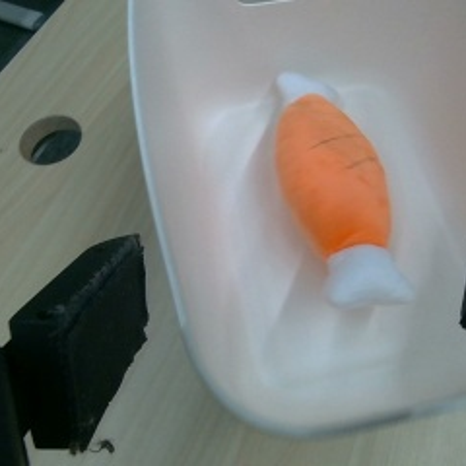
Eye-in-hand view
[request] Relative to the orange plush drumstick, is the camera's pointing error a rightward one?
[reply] no
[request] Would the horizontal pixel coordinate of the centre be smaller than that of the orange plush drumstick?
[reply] yes
